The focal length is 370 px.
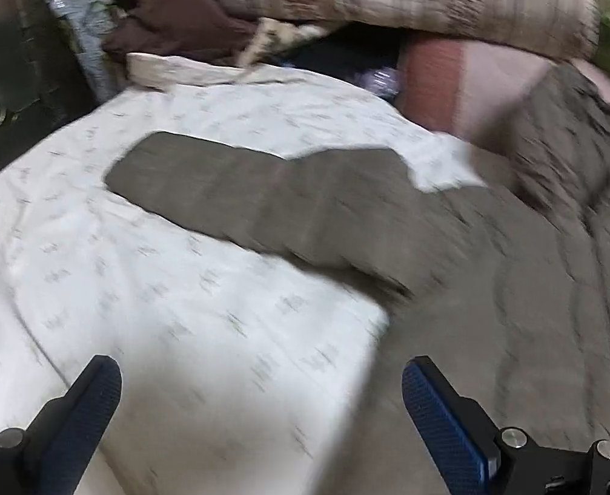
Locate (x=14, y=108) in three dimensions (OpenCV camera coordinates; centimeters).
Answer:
(-71.0, -36.0, 66.9)

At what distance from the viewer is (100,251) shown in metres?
0.337

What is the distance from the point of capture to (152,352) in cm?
26.1

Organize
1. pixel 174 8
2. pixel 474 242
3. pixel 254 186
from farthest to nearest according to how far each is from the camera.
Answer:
1. pixel 174 8
2. pixel 254 186
3. pixel 474 242

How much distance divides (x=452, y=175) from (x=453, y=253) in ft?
0.733

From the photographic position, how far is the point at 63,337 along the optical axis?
261 mm

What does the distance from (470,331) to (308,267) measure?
0.516 feet

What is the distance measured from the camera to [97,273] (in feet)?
1.038

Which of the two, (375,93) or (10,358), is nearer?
(10,358)

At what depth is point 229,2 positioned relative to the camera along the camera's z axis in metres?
0.597

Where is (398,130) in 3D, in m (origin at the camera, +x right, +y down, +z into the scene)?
(0.155, -0.190, 0.577)

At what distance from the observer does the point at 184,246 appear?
35.1 centimetres

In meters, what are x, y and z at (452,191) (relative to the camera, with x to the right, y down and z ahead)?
(0.181, -0.068, 0.427)

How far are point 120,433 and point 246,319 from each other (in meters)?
0.134

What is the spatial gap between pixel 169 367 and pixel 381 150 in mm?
298

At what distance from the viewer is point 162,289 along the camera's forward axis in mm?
309

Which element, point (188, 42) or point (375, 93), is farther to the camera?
point (375, 93)

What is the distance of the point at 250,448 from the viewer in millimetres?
218

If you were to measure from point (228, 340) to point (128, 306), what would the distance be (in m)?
0.095

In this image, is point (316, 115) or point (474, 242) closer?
point (474, 242)

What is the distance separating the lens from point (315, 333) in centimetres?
29.4

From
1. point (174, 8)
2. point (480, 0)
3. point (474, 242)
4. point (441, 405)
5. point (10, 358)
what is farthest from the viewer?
point (174, 8)

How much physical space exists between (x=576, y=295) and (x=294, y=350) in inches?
11.97
